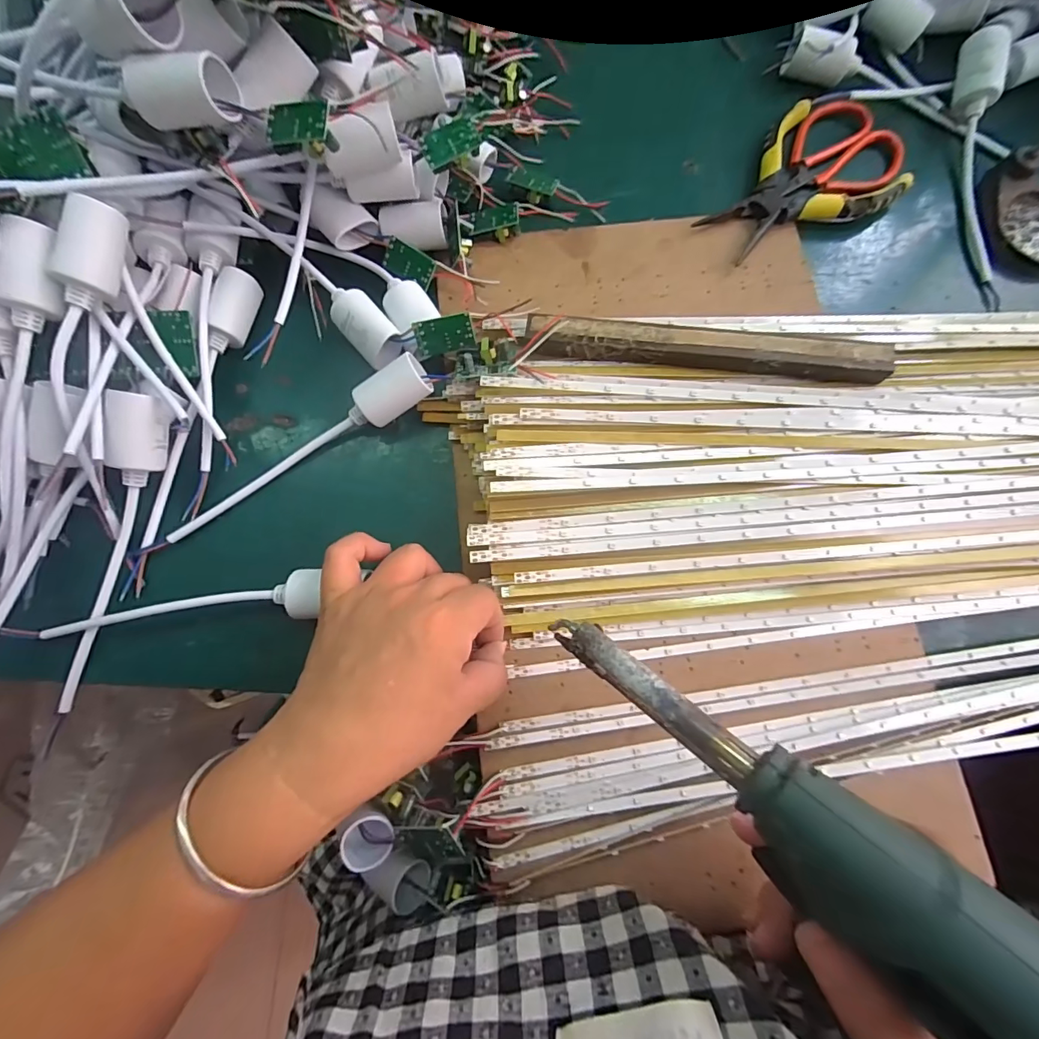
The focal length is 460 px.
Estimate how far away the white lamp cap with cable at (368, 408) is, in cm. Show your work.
Edge pixels: (166, 546), (422, 368)
Physical size across the view: about 19.1 cm
Size in pixels = sqrt((422 - 166)^2 + (546 - 368)^2) = 312 px
Distance from the camera = focal length * physical size / size in pixels = 460 * 19.1 / 312 = 28.2 cm
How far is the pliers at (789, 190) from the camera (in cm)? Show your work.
Edge pixels: (874, 119), (735, 265)
Physical size across the view: about 14.5 cm
Size in pixels = sqrt((874 - 735)^2 + (265 - 119)^2) = 202 px
Distance from the camera = focal length * physical size / size in pixels = 460 * 14.5 / 202 = 33.0 cm
